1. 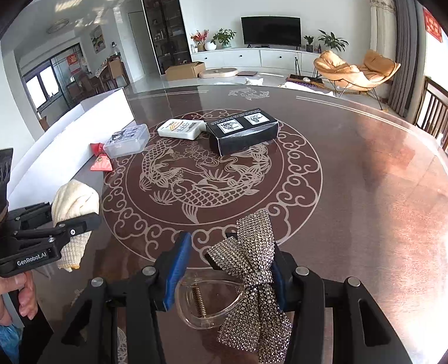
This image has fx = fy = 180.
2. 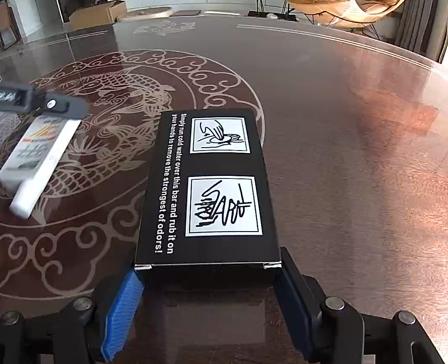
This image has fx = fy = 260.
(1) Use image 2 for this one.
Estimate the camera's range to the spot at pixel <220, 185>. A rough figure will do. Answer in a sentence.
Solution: Measured from the camera, the spot at pixel <220, 185> is 0.12 m away.
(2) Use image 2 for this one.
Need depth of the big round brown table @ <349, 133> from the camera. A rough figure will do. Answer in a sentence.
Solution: The camera is separated from the big round brown table @ <349, 133> by 0.20 m.
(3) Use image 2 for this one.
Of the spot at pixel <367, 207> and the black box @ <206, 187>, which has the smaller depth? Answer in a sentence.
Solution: Comparing how far the spot at pixel <367, 207> and the black box @ <206, 187> are from the camera, the nearer is the black box @ <206, 187>.
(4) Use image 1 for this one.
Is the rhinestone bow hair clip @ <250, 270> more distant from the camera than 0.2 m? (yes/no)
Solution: no
